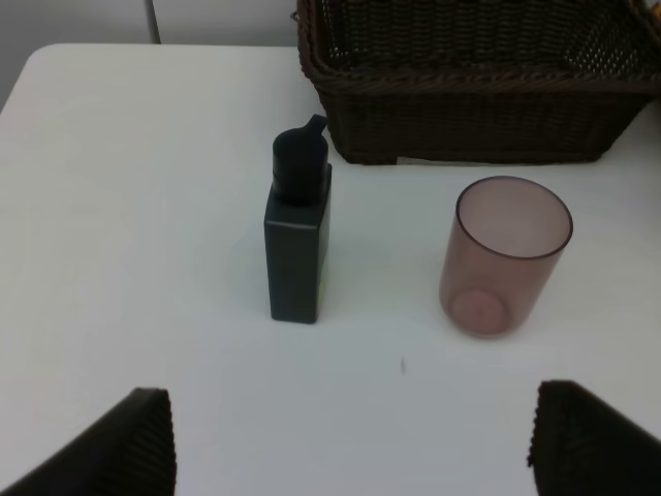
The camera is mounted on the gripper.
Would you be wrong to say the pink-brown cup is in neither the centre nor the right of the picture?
Yes
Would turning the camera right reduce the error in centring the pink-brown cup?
Yes
